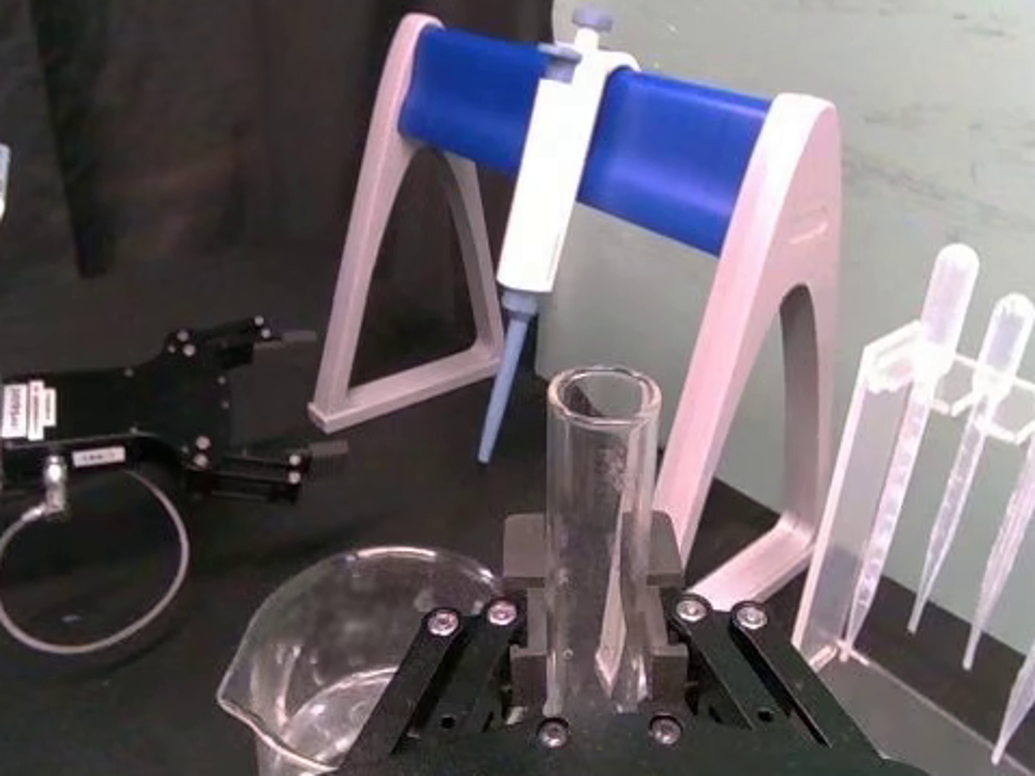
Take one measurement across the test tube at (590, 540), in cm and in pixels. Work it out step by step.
Actual size ≈ 1.7 cm
Endpoints: (545, 540), (648, 542)
Apparent size = √((648 - 545)² + (542 - 540)²) = 103 px
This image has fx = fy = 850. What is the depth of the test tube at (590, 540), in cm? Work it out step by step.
Depth = focal length × actual size / apparent size = 850 × 1.7 / 103 = 14.0 cm
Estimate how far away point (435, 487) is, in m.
0.554
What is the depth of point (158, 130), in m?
0.803
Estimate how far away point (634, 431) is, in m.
0.133
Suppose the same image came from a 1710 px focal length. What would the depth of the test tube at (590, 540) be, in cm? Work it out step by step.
Depth = focal length × actual size / apparent size = 1710 × 1.7 / 103 = 28.2 cm
